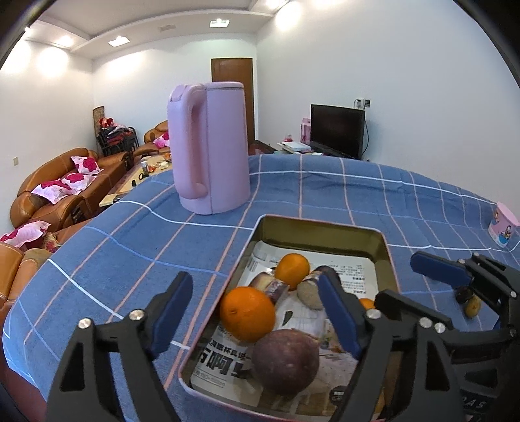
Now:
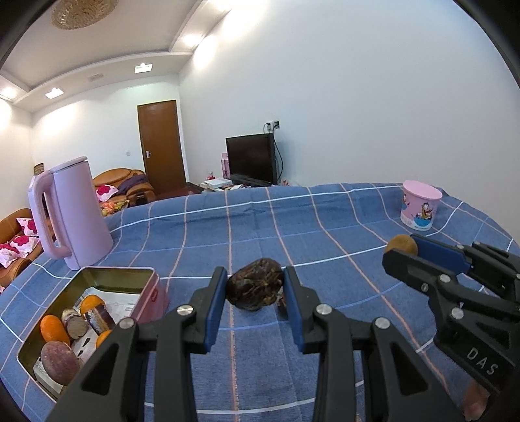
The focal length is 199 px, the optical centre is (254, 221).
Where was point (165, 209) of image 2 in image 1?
[320, 165]
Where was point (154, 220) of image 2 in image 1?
[308, 174]
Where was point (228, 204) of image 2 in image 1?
[383, 177]
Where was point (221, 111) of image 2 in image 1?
[305, 77]
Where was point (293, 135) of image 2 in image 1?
[383, 118]
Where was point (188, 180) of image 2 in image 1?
[256, 138]
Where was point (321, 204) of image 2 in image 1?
[446, 200]
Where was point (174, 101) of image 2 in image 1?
[250, 59]
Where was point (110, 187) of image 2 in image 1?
hidden
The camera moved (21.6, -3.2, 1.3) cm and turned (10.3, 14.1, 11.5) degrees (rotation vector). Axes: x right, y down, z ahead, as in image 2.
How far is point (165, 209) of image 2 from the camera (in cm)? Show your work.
Match in image 1: (320, 165)
Lens distortion: too large to triangulate
Depth by eye ≈ 40.7 cm
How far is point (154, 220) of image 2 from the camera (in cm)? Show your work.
Match in image 1: (308, 174)
Lens distortion: too large to triangulate
Depth by eye ≈ 39.8 cm
